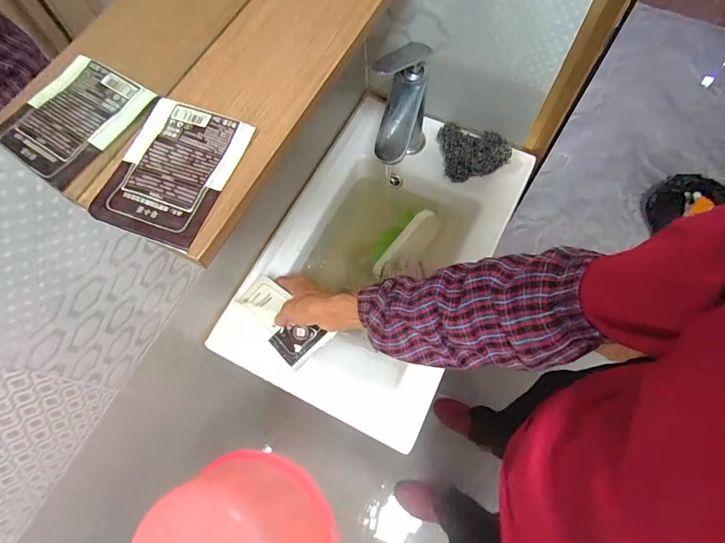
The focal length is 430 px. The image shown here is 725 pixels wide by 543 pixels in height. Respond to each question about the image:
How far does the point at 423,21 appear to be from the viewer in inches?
22.97

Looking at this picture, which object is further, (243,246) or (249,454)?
(243,246)

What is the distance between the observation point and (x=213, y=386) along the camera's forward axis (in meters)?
1.193

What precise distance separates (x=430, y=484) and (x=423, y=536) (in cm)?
12.5

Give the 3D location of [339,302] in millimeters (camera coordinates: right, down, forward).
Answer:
(-26, 36, 499)

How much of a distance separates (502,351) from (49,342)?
1.280 ft

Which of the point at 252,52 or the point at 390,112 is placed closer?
the point at 252,52

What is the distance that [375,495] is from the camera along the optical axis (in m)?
1.170

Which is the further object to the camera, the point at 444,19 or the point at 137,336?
the point at 444,19

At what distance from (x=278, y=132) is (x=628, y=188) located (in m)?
1.478

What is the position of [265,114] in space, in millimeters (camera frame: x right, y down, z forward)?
(-73, -118, 326)

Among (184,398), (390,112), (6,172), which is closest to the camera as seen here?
(6,172)

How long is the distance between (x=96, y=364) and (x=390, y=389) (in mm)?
343

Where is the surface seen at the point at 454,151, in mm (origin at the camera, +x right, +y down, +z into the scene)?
(137, -178, 644)

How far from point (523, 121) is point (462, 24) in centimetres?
17.5

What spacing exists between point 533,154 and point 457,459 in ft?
2.804

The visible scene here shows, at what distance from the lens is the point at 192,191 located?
299 millimetres

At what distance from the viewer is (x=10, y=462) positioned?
36.7 cm

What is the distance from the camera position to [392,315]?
453mm

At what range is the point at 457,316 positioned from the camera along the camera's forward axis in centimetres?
40.5

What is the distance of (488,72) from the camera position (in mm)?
609

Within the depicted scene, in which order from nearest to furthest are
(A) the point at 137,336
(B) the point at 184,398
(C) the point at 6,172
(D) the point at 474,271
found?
(C) the point at 6,172 < (D) the point at 474,271 < (A) the point at 137,336 < (B) the point at 184,398

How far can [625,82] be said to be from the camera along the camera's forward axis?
64.98 inches
